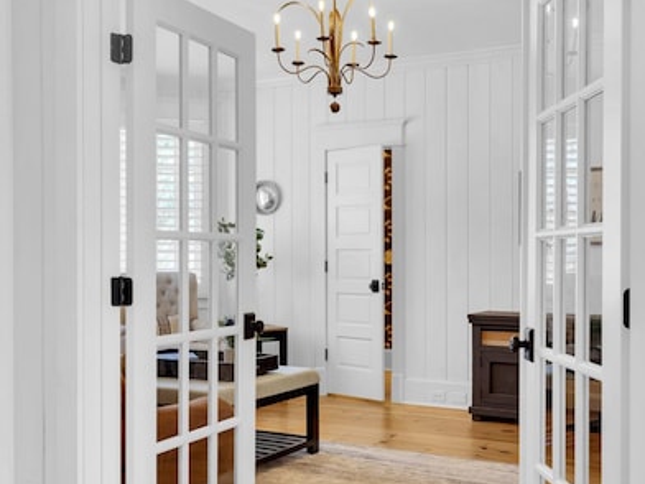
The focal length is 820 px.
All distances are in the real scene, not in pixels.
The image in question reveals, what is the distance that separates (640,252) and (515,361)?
13.7 ft

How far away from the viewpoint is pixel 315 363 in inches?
282

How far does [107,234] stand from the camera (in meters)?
2.43

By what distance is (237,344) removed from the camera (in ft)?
9.60

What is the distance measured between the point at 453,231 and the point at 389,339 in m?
2.42

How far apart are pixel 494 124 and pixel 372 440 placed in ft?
8.68

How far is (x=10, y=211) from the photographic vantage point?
8.19 feet

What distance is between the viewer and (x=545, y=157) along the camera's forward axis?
7.70 feet

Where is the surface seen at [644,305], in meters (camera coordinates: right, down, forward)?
(0.66, 0.13, 1.67)

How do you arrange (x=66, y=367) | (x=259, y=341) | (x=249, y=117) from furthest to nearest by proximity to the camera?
(x=259, y=341) → (x=249, y=117) → (x=66, y=367)

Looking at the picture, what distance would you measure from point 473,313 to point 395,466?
76.1 inches

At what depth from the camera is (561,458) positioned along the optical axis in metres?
2.16

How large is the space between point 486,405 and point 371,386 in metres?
1.25

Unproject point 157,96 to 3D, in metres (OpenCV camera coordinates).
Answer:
(-0.51, -0.45, 2.53)

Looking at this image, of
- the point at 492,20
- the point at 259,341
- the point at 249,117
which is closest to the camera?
the point at 249,117

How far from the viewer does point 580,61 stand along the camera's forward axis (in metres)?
2.09

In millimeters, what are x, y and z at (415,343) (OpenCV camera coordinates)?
(760, 827, 6637)

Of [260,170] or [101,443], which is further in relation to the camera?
[260,170]

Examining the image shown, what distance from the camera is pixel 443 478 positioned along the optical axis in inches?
168

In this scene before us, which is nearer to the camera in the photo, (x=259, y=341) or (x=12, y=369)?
(x=12, y=369)

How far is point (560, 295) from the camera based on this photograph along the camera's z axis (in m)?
2.20

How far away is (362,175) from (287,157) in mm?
830

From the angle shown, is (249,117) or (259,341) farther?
(259,341)
